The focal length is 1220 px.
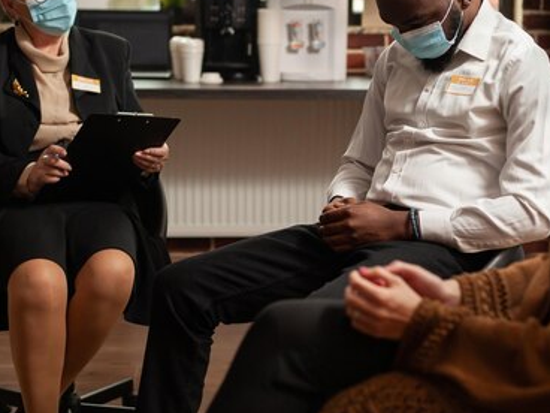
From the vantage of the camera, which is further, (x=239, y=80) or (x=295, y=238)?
(x=239, y=80)

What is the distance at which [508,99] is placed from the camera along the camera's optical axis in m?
2.41

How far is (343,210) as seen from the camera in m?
2.42

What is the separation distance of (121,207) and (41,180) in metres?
0.22

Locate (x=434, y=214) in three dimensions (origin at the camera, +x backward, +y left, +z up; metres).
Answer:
(-2.38, -0.31, -0.02)

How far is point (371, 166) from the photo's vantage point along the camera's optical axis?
2729 mm

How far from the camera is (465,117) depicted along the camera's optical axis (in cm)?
246

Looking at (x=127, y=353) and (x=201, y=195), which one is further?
(x=201, y=195)

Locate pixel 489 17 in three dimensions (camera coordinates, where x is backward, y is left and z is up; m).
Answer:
(-2.50, -0.44, 0.39)

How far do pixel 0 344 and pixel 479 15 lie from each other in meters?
1.93

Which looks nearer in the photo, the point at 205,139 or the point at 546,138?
the point at 546,138

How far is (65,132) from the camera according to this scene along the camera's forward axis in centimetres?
280

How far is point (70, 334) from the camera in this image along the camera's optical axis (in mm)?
2691

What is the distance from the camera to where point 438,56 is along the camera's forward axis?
8.21 feet

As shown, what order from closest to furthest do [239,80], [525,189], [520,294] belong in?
[520,294]
[525,189]
[239,80]

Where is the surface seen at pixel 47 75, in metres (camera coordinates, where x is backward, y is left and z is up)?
(-2.82, 0.53, 0.30)

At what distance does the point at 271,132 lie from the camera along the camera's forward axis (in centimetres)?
467

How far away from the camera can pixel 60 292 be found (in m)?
2.60

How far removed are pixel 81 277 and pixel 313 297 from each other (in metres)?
0.70

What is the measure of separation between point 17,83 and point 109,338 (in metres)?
1.28

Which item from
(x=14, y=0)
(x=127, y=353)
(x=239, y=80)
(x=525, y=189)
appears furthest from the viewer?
(x=239, y=80)

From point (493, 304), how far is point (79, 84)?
53.0 inches

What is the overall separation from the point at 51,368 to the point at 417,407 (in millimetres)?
1183
